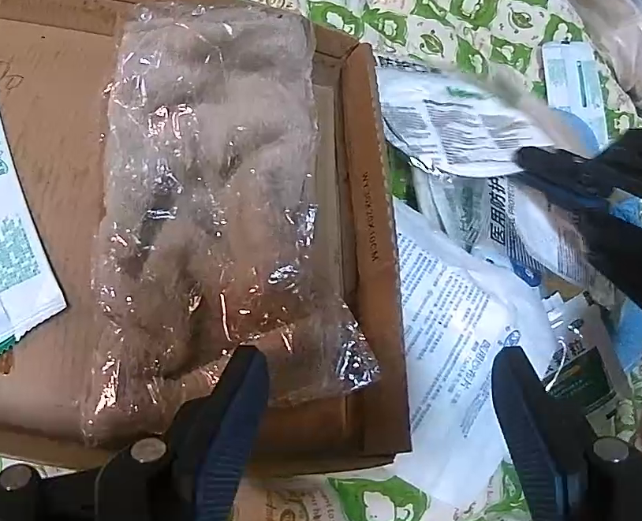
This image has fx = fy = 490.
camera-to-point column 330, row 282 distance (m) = 0.195
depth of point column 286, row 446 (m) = 0.174
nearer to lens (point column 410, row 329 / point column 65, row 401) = point column 65, row 401
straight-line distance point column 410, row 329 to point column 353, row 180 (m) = 0.070
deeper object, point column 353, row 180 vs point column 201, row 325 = point column 353, row 180
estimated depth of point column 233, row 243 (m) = 0.175
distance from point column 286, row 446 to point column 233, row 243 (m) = 0.078
